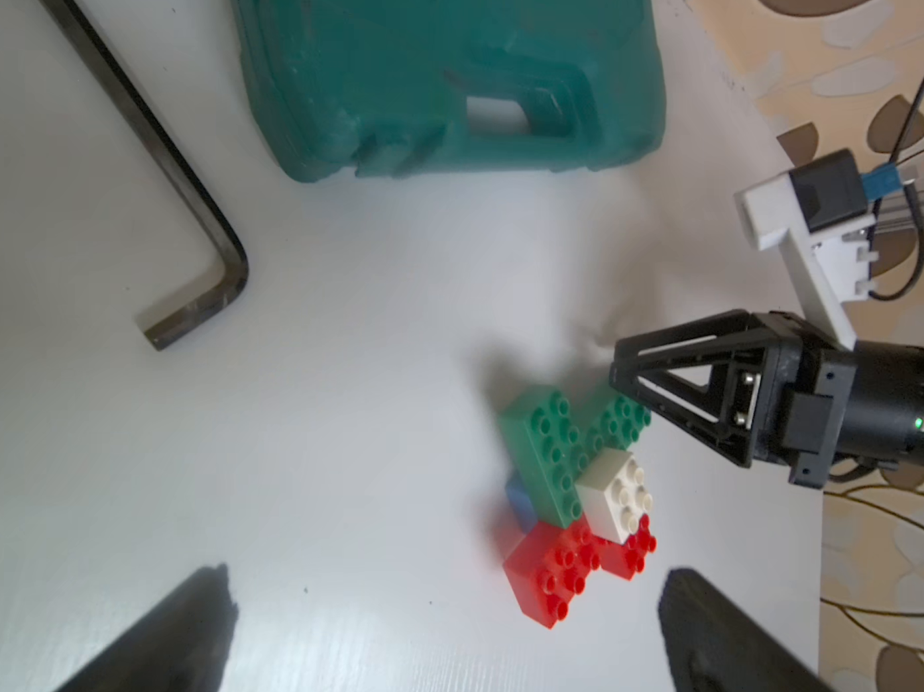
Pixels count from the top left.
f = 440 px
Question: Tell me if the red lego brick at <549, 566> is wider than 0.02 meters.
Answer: Yes.

